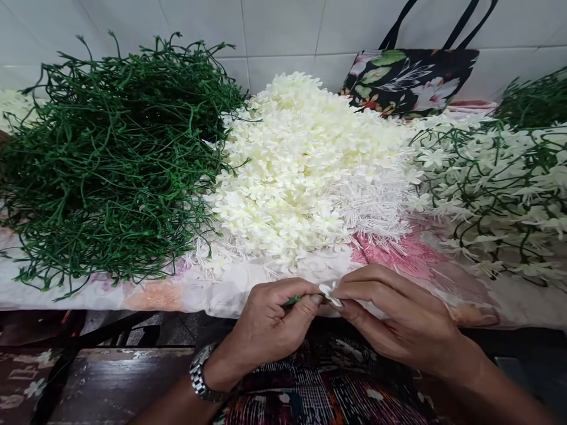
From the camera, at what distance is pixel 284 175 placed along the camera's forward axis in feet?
0.836

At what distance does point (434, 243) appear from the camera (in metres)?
0.280

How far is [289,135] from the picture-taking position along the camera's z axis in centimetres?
26.2

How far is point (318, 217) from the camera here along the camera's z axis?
0.248 m

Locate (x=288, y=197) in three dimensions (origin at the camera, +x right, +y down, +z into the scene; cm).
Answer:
(0.6, -2.7, 26.4)

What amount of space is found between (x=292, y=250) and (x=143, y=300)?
0.648 ft

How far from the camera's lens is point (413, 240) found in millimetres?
279

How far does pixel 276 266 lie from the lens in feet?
0.785

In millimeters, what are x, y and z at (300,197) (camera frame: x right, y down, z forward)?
(22, -26, 256)

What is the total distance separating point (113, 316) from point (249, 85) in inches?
57.20

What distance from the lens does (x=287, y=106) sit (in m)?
0.329

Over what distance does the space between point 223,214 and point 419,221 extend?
0.284 meters

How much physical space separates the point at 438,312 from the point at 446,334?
0.016m

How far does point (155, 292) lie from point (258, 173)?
0.787ft

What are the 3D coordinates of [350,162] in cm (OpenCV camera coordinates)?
(9.0, -9.1, 27.2)

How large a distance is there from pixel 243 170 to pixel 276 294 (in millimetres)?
193

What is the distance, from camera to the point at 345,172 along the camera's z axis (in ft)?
0.836

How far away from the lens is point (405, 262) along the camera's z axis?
0.259 m

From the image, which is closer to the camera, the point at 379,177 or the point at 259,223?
the point at 259,223
